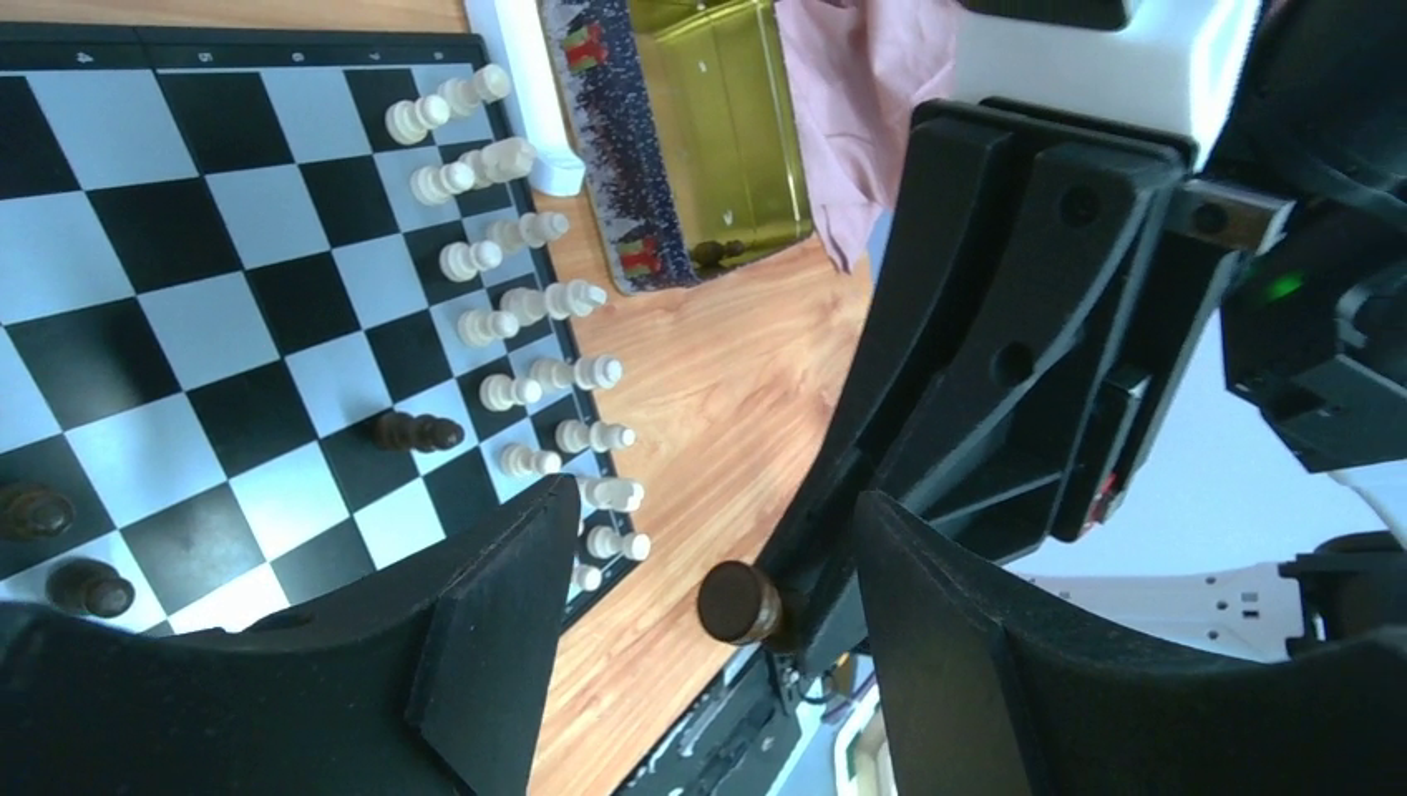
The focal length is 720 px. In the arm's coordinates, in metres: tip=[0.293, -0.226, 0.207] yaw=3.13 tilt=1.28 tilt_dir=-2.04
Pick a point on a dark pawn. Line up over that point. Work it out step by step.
Dark pawn: at (427, 431)
Spot straight below the gripper: (293, 496)
Offset right in the image ≈ 0.030 m
Offset up in the image ≈ 0.024 m
Image right, in the arm's axes = (cos(yaw), sin(yaw)) = (cos(3.13), sin(3.13)) = (-1.000, 0.012)
Image up, in the arm's axes = (-sin(yaw), cos(yaw)) = (-0.012, -1.000)
Move = offset right * image right + offset up * image up = 0.030 * (-1.000, 0.012) + 0.024 * (-0.012, -1.000) = (-0.030, -0.024) m
Target = tip + move = (0.293, -0.226) + (-0.030, -0.024) = (0.263, -0.250) m
Distance to move = sqrt((-0.030)^2 + (-0.024)^2) = 0.038 m
Lined up before the move (within 0.02 m)? 0.038 >= 0.02, so no
